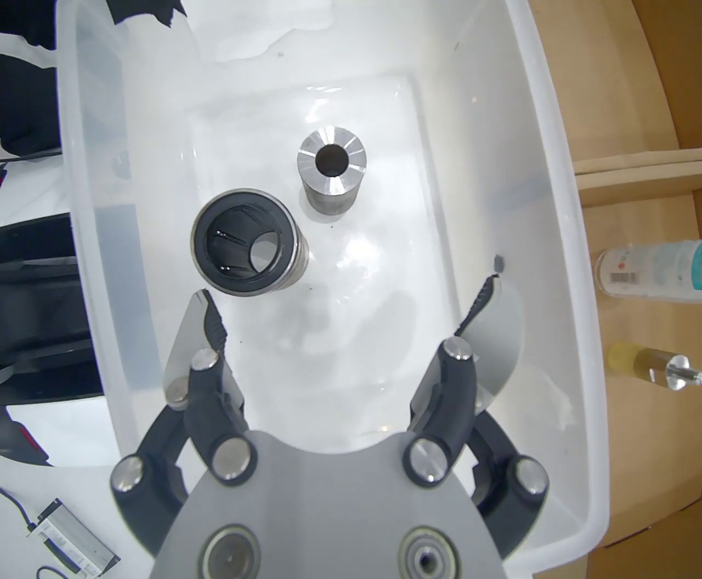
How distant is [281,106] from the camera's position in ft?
0.626

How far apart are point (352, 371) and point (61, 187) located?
22.03 inches

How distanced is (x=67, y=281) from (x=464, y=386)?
65.5 cm

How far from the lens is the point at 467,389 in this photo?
2.95 inches

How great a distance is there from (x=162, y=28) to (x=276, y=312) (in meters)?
0.176

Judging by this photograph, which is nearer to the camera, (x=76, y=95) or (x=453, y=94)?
(x=76, y=95)

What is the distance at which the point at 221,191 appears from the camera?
0.624 ft

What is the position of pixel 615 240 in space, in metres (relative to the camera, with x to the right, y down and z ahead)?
(0.217, -0.029, 0.194)

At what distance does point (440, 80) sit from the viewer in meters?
0.165

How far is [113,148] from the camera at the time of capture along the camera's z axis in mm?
121

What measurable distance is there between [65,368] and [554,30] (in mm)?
852

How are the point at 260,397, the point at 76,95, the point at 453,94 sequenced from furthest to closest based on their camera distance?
the point at 260,397
the point at 453,94
the point at 76,95

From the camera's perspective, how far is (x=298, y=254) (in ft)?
0.419

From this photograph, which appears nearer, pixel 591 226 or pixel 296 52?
pixel 296 52

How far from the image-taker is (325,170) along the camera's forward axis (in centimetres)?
14.7

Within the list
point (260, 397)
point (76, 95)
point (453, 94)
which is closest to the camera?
point (76, 95)

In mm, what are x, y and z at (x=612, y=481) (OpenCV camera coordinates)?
(233, 176, 197)

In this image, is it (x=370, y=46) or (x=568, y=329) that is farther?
(x=370, y=46)

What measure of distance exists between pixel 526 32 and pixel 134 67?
0.205 metres

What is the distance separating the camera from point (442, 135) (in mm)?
187

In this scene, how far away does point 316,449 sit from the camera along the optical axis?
19.4 centimetres

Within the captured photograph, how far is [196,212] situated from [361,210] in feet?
0.394

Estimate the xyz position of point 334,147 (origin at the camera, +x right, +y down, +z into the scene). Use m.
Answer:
(-0.005, -0.071, 0.142)
